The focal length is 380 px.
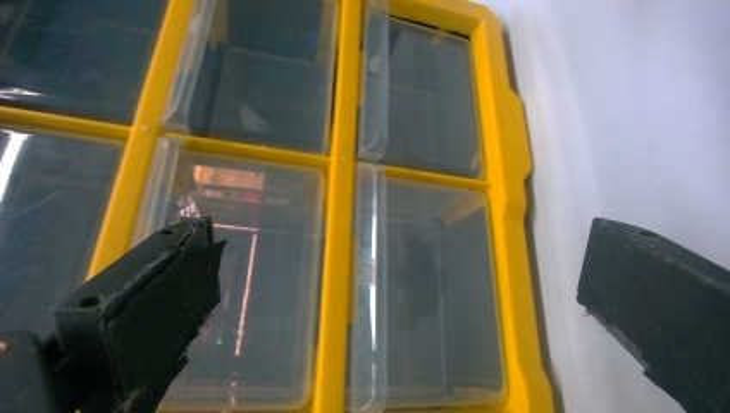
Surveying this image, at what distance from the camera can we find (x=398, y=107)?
228 mm

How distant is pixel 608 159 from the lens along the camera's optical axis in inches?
6.82

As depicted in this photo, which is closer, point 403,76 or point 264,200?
point 264,200

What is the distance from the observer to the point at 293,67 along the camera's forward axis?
21.6 centimetres

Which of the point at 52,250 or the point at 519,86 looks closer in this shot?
the point at 52,250

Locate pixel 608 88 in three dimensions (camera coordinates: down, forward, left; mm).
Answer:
(-57, 178, -117)

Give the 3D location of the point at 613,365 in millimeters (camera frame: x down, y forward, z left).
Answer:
(68, 158, -106)

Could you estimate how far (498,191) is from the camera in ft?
0.706

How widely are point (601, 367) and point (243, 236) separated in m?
0.172

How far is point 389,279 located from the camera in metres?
0.188

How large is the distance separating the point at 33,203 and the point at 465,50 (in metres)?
0.262

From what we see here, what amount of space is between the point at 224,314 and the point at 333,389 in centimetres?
5.7

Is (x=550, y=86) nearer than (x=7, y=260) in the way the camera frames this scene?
No

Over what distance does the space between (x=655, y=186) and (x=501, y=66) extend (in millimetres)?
130

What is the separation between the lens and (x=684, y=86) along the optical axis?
14.5cm

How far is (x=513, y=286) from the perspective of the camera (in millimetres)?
196

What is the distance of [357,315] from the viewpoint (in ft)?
0.550
